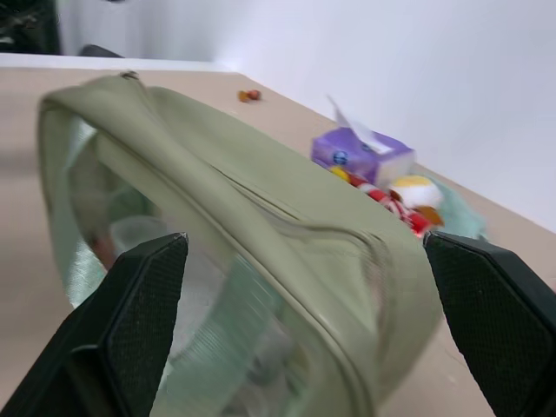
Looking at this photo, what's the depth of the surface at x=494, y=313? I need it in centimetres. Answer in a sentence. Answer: In camera coordinates, the surface at x=494, y=313 has a depth of 7.1 centimetres.
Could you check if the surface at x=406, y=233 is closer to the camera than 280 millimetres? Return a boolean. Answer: true
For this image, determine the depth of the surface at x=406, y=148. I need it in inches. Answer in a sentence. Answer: The surface at x=406, y=148 appears at a camera distance of 19.5 inches.
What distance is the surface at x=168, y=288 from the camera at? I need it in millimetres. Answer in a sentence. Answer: The distance from the camera to the surface at x=168, y=288 is 86 millimetres.
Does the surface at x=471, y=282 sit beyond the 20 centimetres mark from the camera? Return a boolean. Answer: false
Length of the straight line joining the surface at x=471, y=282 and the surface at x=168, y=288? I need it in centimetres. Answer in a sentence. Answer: A straight line from the surface at x=471, y=282 to the surface at x=168, y=288 would be 7.3 centimetres long.
